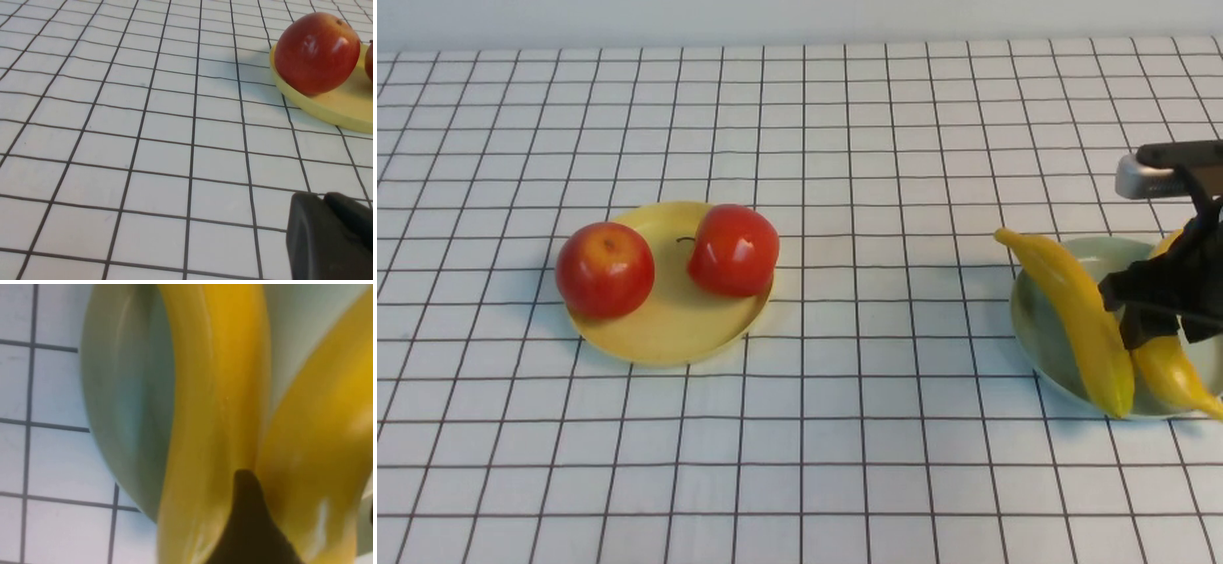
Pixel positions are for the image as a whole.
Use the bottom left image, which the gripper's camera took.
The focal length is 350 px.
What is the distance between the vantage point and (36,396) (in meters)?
0.177

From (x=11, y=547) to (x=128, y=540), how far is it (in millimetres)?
63

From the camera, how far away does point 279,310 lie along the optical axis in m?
0.169

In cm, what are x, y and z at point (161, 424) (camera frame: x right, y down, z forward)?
(-1.0, -0.2, 17.4)

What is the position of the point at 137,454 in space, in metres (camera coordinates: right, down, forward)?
(-0.022, 0.013, 0.175)

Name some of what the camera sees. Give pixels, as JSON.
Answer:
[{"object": "held banana", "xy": [320, 459]}]

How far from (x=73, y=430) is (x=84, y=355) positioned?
4.0cm

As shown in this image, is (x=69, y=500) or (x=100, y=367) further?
(x=69, y=500)

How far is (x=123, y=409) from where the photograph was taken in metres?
0.173

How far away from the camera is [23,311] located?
171 millimetres

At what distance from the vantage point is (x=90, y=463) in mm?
182

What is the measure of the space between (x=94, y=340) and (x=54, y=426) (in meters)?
0.051

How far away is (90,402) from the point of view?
0.164 meters

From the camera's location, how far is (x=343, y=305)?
169mm

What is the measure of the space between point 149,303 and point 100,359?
0.115 ft

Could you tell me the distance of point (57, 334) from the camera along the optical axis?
0.172 m
